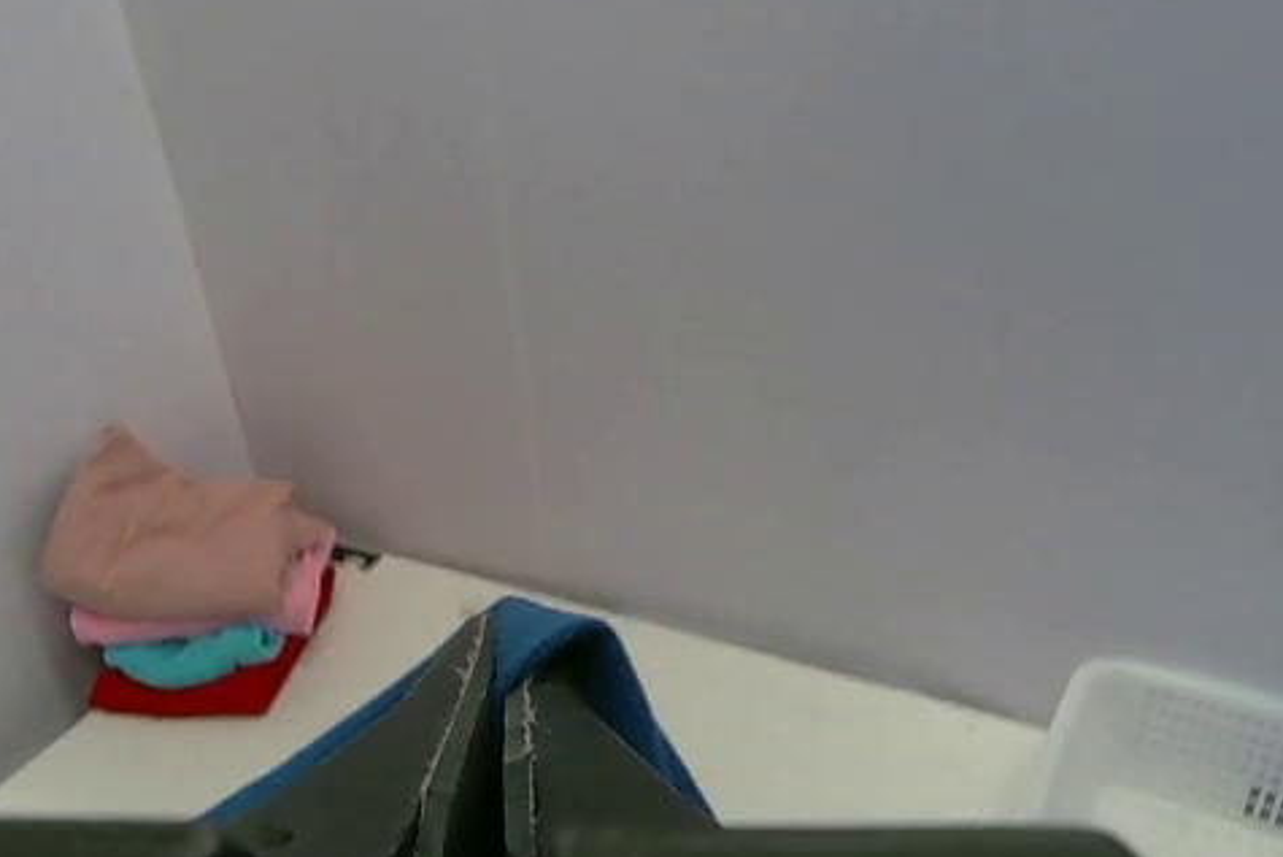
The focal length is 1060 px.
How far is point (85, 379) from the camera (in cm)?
104.0
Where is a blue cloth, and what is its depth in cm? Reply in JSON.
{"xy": [536, 633], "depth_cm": 13.2}
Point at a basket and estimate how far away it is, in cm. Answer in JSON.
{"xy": [1268, 809], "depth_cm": 79.3}
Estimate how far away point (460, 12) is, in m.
0.837
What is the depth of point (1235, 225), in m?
0.653
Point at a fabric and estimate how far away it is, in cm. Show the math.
Pixel: (152, 539)
Opposite edges: (61, 504), (289, 580)
Size in the image = sqrt((289 - 61)^2 + (580 - 504)^2) = 240 px
Real size ≈ 23.0 cm
Depth = focal length * real size / size in the image = 1060 * 23.0 / 240 = 101.6 cm
